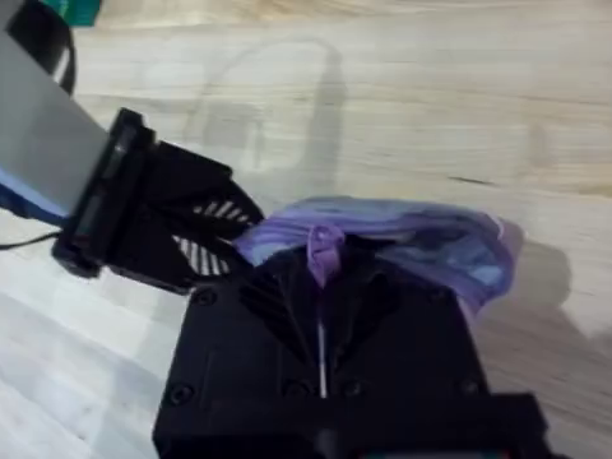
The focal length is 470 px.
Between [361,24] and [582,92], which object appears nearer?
[582,92]

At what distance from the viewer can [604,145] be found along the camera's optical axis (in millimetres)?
292

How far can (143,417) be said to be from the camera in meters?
0.45

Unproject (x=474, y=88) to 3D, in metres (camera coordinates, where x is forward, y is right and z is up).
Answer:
(0.345, 0.127, 0.106)

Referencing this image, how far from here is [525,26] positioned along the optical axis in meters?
0.34

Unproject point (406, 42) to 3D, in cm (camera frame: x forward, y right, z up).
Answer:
(38.4, 8.3, 15.6)

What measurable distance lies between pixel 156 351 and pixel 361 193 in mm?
251

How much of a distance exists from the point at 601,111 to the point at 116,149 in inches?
11.99

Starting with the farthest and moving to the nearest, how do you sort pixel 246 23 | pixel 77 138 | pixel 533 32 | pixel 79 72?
pixel 79 72 → pixel 246 23 → pixel 533 32 → pixel 77 138

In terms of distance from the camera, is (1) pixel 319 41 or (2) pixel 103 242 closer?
(2) pixel 103 242

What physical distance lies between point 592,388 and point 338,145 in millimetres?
250

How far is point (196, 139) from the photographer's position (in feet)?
1.60

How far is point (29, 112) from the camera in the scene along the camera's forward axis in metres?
0.23

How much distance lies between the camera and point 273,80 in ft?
1.48

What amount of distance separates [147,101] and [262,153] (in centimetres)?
19.5

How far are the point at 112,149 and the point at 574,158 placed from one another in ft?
0.95

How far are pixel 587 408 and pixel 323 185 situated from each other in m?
0.24

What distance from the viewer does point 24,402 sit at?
1.779ft

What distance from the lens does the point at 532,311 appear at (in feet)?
0.96

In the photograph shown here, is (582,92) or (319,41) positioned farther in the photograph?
(319,41)

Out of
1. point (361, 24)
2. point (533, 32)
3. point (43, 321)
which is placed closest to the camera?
point (533, 32)

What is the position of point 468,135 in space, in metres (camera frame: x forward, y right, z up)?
(0.339, 0.120, 0.069)

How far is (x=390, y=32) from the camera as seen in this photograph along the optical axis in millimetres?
394
